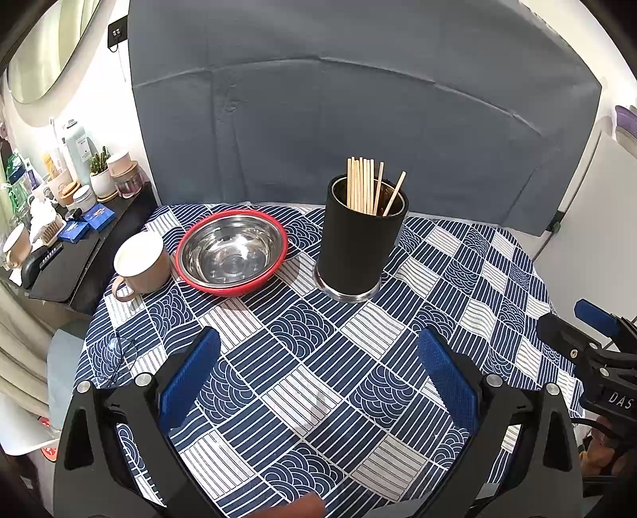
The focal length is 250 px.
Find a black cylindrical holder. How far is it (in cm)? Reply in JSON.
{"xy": [357, 243], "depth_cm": 30.3}
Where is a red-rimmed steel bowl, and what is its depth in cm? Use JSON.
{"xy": [231, 252], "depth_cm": 40.5}
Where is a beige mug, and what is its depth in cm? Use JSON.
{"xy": [142, 261], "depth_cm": 31.5}
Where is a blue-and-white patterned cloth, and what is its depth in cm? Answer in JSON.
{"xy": [319, 396], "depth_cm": 27.7}
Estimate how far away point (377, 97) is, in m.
0.356
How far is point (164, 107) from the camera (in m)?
0.344
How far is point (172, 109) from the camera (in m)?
0.352
